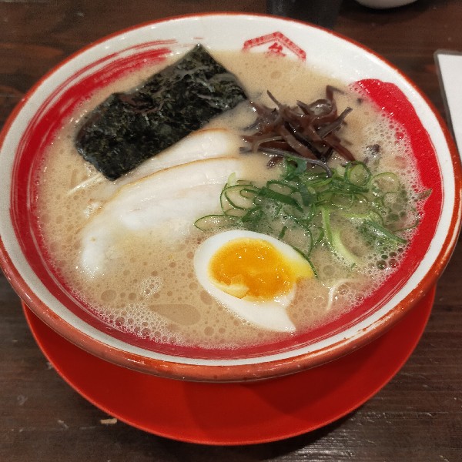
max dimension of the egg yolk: 1.8 inches.
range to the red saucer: 11.6 inches.
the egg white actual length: 2.1 inches.
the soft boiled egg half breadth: 1.8 inches.
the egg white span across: 1.5 inches.
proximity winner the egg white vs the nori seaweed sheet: The egg white.
